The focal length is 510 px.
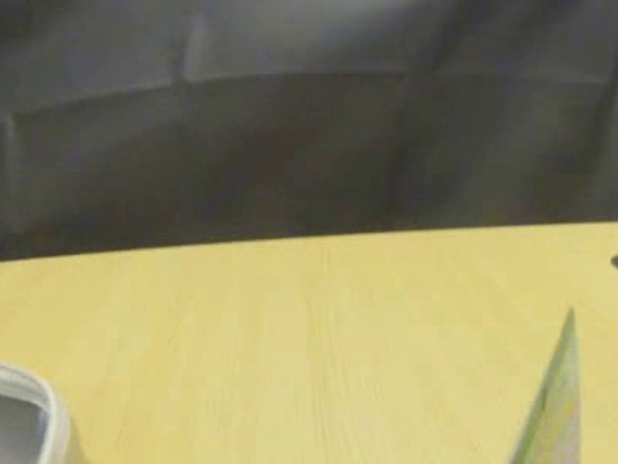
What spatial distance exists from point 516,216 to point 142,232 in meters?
0.679

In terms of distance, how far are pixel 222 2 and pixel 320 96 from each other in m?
0.261

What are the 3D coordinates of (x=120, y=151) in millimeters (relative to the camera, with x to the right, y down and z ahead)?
(-338, -154, 821)

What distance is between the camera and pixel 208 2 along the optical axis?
763 mm

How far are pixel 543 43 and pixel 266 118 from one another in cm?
49.9

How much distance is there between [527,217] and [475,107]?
0.256m

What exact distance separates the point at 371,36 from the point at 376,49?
2.6 cm

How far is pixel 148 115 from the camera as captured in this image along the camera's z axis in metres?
0.810

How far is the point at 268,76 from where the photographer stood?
802 mm

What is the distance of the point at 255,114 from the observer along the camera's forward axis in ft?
2.686

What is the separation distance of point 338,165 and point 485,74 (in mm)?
306

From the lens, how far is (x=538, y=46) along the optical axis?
2.541 ft

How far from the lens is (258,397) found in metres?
0.312

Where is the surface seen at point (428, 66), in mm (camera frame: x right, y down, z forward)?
(179, -318, 797)

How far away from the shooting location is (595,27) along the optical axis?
75.4cm

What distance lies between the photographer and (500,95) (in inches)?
31.68

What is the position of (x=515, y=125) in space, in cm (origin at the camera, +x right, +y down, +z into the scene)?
(34.9, -22.2, 81.9)

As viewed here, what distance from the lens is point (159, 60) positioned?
2.581 feet
